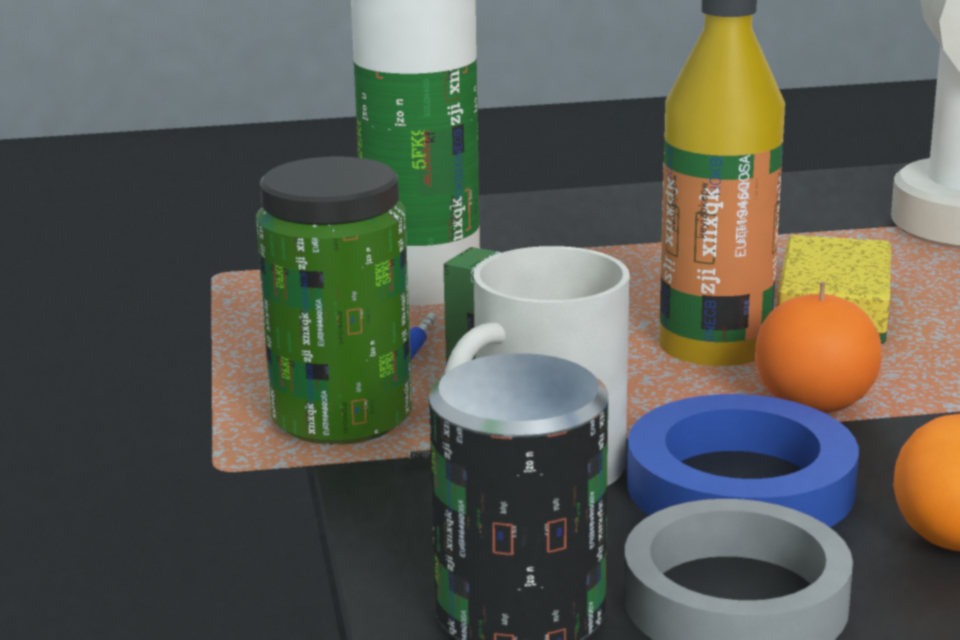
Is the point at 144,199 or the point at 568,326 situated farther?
the point at 144,199

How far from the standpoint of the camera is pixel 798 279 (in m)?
1.013

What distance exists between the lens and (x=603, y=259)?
0.847 m

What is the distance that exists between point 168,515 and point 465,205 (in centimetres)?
153.9

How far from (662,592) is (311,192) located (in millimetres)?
275

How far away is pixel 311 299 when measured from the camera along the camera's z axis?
850mm

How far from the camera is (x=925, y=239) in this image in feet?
3.785

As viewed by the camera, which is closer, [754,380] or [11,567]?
[754,380]

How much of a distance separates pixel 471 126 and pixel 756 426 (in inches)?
11.34

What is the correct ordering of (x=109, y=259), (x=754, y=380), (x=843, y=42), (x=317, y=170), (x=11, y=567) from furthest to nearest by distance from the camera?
(x=843, y=42)
(x=109, y=259)
(x=11, y=567)
(x=754, y=380)
(x=317, y=170)

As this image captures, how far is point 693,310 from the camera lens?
96.4cm

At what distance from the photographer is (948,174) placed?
115.1 centimetres

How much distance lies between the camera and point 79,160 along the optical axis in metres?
4.118

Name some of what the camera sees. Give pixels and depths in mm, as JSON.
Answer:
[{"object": "can", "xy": [519, 498], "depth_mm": 672}]

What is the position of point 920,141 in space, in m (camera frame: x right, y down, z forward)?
(1.086, -0.440, 4.151)

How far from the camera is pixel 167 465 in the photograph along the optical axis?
2.627 metres

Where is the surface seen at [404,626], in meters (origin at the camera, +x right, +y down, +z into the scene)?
(-0.033, 0.133, 0.728)

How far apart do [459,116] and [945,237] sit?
1.160 feet
